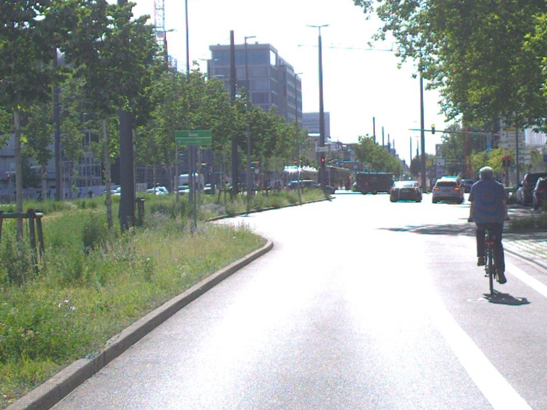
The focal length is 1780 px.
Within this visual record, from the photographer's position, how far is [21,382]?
13279 mm

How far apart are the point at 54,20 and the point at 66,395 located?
532 inches

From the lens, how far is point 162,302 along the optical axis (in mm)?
22129

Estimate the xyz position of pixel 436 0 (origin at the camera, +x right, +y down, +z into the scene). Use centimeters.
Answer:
(640, -795, 6950)

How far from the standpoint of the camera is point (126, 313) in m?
20.2

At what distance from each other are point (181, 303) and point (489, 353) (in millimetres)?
6411

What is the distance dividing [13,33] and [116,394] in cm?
1262

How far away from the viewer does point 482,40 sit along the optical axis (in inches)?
2690

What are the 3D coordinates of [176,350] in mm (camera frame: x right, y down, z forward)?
(-926, 1388, 17064)

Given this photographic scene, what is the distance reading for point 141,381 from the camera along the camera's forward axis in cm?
1443

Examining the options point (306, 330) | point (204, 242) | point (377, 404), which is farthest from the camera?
point (204, 242)

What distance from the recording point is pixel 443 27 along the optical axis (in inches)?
2871

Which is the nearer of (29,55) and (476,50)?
(29,55)

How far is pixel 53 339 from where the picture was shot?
14.7 meters

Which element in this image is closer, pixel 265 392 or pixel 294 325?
pixel 265 392

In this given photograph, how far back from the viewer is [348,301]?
2456 cm

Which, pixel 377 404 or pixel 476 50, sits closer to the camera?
pixel 377 404

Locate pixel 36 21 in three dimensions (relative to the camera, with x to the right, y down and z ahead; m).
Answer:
(-3.38, -2.60, 25.43)

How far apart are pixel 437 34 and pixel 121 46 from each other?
37.3m

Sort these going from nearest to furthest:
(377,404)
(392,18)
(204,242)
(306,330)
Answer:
(377,404) → (306,330) → (204,242) → (392,18)

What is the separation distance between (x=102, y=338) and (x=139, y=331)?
886mm

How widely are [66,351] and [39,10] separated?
12.1 meters

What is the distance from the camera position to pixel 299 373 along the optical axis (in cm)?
1502
